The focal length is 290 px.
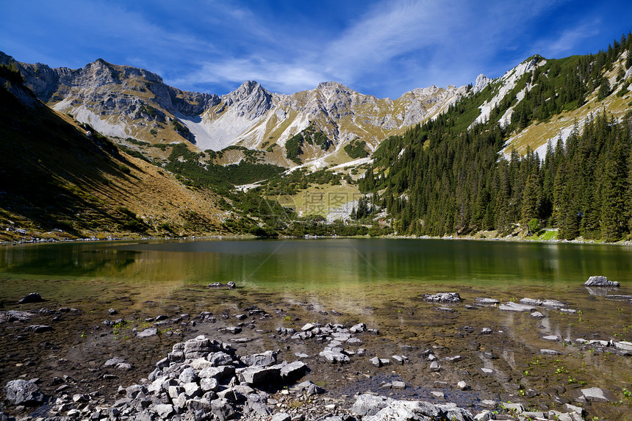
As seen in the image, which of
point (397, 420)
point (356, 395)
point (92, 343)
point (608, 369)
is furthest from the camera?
point (92, 343)

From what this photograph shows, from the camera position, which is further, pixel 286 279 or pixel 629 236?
pixel 629 236

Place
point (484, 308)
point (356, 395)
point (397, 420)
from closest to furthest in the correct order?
point (397, 420), point (356, 395), point (484, 308)

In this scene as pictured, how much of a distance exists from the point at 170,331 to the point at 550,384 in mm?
15557

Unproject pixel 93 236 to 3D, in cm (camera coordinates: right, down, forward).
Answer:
(-5584, 665, 7331)

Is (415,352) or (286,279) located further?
(286,279)

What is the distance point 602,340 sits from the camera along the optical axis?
42.7 feet

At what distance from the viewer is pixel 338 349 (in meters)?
12.2

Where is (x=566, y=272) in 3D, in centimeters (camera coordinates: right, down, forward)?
(2945, 726, 3434)

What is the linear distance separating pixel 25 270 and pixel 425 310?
39.5 metres

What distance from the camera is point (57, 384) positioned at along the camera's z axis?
9.04 metres

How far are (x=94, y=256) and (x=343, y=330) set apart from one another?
154 ft

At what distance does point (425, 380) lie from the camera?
9.76m

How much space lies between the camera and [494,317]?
1712 centimetres

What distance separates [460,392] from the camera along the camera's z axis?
8930 millimetres

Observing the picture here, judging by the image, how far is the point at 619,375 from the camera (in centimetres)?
988

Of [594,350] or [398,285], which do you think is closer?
[594,350]

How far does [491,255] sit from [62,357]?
208ft

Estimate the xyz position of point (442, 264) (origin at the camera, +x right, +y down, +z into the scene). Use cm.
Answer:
(1903, 821, 4406)

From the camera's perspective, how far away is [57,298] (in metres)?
20.6

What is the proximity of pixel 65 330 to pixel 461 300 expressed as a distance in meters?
24.3

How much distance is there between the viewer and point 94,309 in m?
18.2

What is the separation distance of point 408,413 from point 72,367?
1130cm
